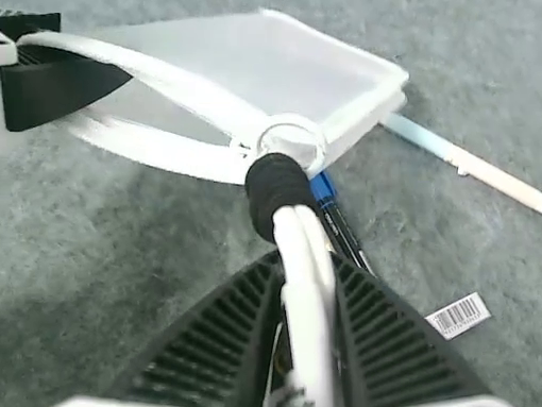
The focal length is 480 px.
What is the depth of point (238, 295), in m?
0.109
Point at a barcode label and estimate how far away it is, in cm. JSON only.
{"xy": [459, 316], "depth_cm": 26.6}
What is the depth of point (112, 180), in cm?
30.4
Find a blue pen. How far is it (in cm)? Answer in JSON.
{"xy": [331, 206], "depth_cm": 29.8}
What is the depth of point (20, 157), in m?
0.307
